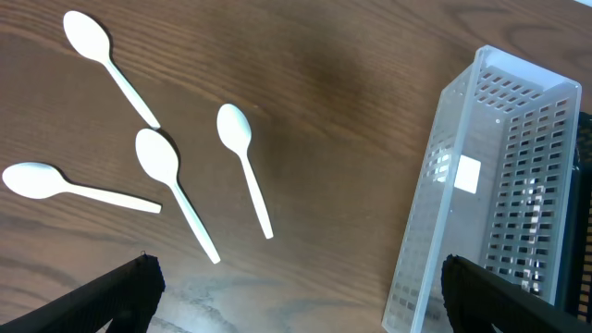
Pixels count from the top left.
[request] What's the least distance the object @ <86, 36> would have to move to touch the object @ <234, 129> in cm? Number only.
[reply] 6.6
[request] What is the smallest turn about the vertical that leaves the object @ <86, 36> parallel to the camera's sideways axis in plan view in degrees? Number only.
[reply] 45
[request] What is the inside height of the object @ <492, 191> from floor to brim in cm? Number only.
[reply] 9.2
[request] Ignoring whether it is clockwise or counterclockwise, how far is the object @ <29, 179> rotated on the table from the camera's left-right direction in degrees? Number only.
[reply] 8
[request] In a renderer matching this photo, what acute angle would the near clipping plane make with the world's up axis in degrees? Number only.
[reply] 77
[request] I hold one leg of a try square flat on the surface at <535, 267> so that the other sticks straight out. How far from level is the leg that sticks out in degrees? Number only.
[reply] 4
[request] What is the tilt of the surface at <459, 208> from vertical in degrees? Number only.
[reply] 90
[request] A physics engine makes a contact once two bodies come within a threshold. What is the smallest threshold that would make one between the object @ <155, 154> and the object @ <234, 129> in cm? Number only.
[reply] 5.2
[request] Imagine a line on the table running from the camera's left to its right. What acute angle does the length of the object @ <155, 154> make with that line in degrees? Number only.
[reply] 52
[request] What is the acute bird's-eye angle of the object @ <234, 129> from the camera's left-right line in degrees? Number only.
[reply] 67
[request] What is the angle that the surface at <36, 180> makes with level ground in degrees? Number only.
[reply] 2
